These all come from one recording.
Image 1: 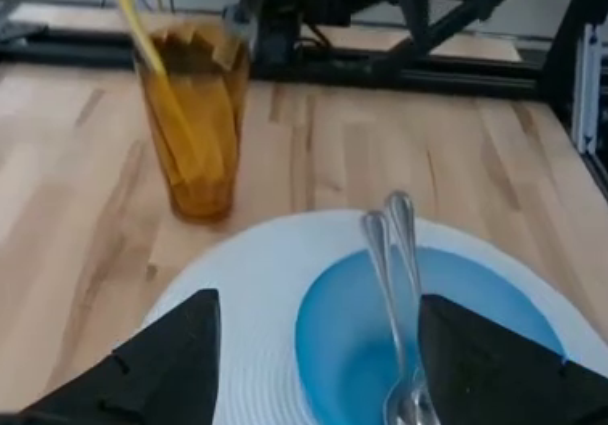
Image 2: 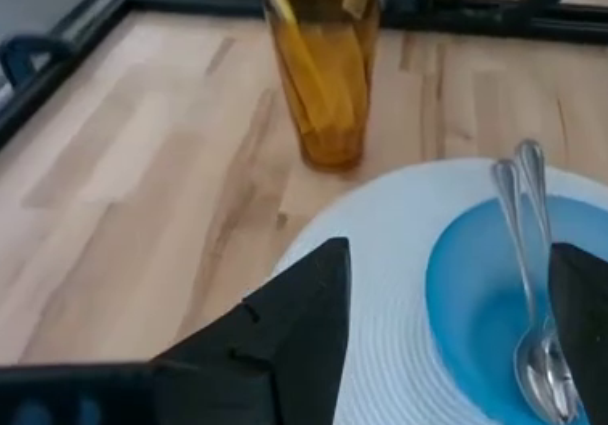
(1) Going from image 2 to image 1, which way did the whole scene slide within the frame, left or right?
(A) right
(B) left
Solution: (B)
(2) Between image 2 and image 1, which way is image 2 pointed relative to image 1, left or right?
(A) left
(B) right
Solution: (A)
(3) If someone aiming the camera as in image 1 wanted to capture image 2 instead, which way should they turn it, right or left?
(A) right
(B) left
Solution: (B)
